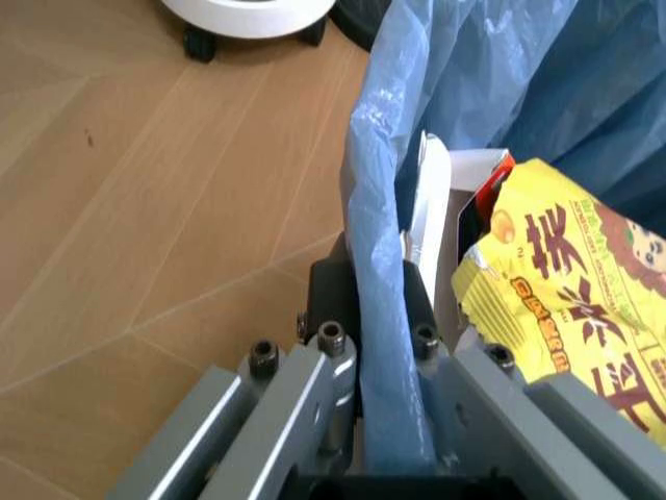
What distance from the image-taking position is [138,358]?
0.431 m

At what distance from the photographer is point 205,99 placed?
0.623 metres

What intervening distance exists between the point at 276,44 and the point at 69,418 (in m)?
0.603

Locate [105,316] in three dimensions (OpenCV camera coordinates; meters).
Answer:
(-0.300, 0.064, 0.447)

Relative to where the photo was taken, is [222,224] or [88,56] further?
[88,56]

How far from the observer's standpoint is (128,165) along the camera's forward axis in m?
0.546

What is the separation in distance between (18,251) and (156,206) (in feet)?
0.595

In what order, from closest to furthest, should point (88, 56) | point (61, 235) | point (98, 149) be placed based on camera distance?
point (61, 235)
point (98, 149)
point (88, 56)

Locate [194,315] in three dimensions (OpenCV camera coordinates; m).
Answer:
(-0.188, 0.065, 0.462)

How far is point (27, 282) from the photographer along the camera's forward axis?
1.480ft

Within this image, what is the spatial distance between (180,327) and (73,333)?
13.2 cm

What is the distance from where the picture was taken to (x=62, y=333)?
0.431 m

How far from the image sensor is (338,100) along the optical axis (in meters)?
0.666

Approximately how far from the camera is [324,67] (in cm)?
70.1

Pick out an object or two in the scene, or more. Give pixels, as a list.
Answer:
- crinkly light blue bag (387, 282)

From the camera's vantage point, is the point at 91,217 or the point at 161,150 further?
the point at 161,150

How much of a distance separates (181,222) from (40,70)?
0.370 m

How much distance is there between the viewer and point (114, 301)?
1.498ft
